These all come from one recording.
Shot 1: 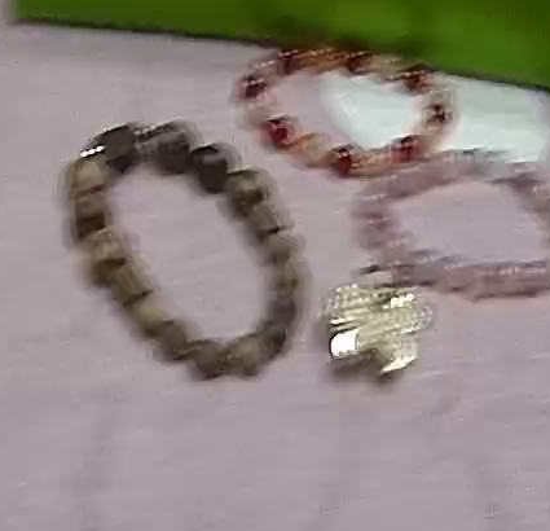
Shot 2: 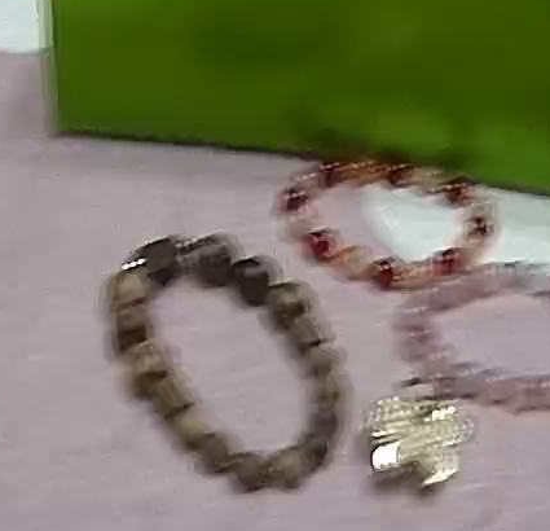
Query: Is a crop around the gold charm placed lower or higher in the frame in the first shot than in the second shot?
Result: Higher.
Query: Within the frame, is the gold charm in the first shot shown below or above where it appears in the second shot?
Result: Above.
